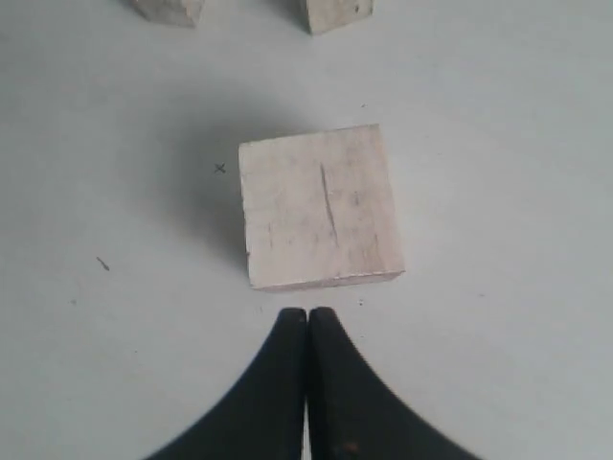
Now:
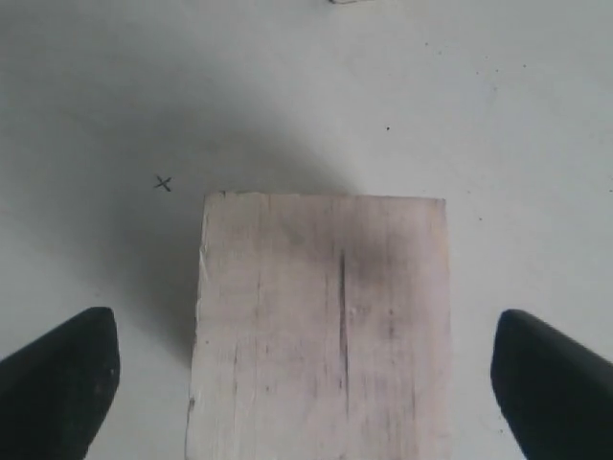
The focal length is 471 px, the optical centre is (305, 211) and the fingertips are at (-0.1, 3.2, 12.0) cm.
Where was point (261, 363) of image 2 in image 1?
[284, 229]
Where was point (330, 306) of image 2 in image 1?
[319, 193]
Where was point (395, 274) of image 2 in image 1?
[353, 170]
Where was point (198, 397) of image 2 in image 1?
[252, 250]
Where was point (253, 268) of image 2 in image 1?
[271, 180]
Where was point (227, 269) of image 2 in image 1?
[256, 182]
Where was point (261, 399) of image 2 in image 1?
[287, 247]
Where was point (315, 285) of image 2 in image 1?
[308, 183]
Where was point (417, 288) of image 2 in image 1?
[368, 176]
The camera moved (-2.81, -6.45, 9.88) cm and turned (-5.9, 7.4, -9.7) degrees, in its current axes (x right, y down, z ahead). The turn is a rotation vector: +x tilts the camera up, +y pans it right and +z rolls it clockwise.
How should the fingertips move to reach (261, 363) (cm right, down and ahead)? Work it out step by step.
Match in image 1: (284, 229)
Lens distortion: small
Without the rotation = (284, 229) rotated by (5.9, -7.4, 9.7) degrees = (224, 171)
Disparity in y = 171 - 363 = -192 px
Pixels from centre = 171 - 211 = -40 px
Depth = (focal length · move down - pixels from centre · move ahead) / disparity = (471 · (-6.45) - (-40) · 9.88) / (-192) = (-3037.95 - (-395.2)) / (-192) = -2642.75 / (-192) = 13.8 cm
Right of the camera = (x - centre x) · depth / focal length = (261 - 305) · 13.8 / 471 = -1.3 cm
Down from the camera = (y - centre y) · depth / focal length = (363 - 211) · 13.8 / 471 = 4.5 cm
From the fingertips = (right, down, depth) - fingertips = (-1.3, 4.5, 13.8) - (-0.1, 3.2, 12.0) = (-1.2, 1.3, 1.8) cm
Between the fingers? no
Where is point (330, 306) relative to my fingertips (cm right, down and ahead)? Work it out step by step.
Match in image 1: (319, 193)
Lens distortion: small
Without the rotation = (319, 193) rotated by (5.9, -7.4, 9.7) degrees = (265, 142)
Disparity in y = 142 - 306 = -164 px
Pixels from centre = 142 - 211 = -69 px
Depth = (focal length · move down - pixels from centre · move ahead) / disparity = (471 · (-6.45) - (-69) · 9.88) / (-164) = (-3037.95 - (-681.72)) / (-164) = -2356.23 / (-164) = 14.4 cm
Right of the camera = (x - centre x) · depth / focal length = (330 - 305) · 14.4 / 471 = 0.8 cm
Down from the camera = (y - centre y) · depth / focal length = (306 - 211) · 14.4 / 471 = 2.9 cm
From the fingertips = (right, down, depth) - fingertips = (0.8, 2.9, 14.4) - (-0.1, 3.2, 12.0) = (0.9, -0.3, 2.4) cm
Between the fingers? no
